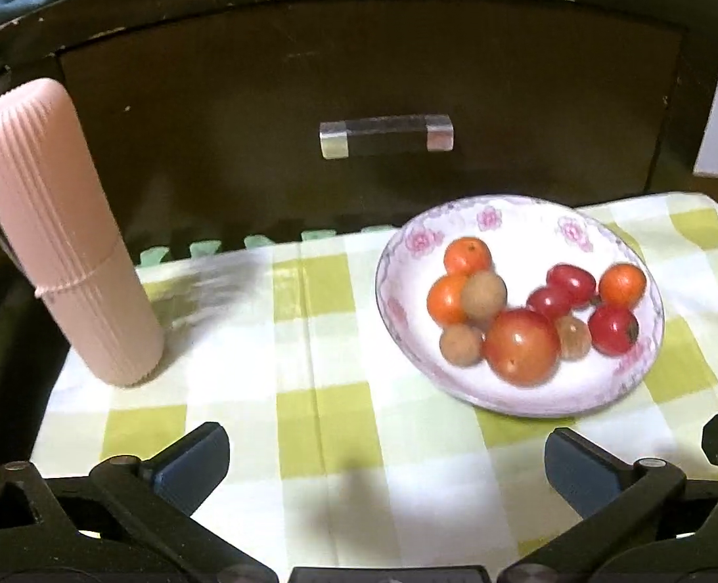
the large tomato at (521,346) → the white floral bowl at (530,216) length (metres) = 0.137
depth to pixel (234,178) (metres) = 0.358
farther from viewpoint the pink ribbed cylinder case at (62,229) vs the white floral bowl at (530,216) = white floral bowl
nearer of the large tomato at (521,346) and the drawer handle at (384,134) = large tomato
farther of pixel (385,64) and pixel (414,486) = pixel (385,64)
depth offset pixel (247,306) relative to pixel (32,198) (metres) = 0.151
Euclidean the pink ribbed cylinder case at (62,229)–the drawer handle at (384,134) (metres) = 0.212
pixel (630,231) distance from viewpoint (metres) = 0.360
